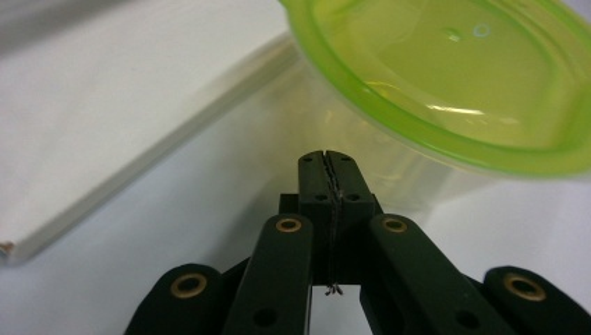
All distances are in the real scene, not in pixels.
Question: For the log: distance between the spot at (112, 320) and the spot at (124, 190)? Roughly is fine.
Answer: 5 centimeters or so.

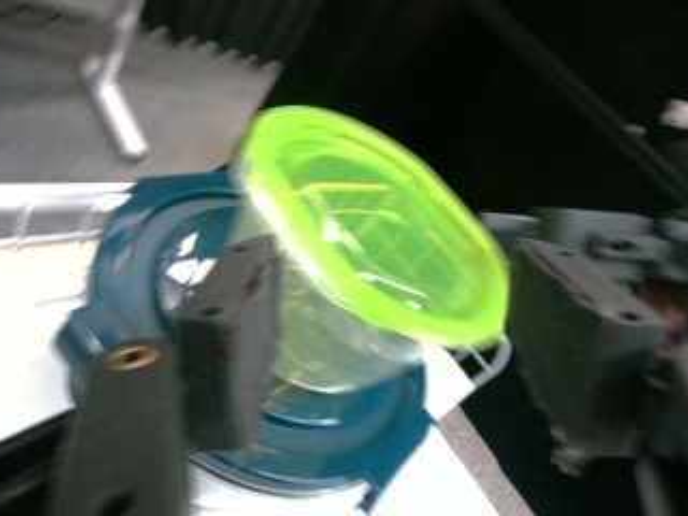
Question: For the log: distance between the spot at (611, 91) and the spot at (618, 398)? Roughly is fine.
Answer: 115 centimeters or so.

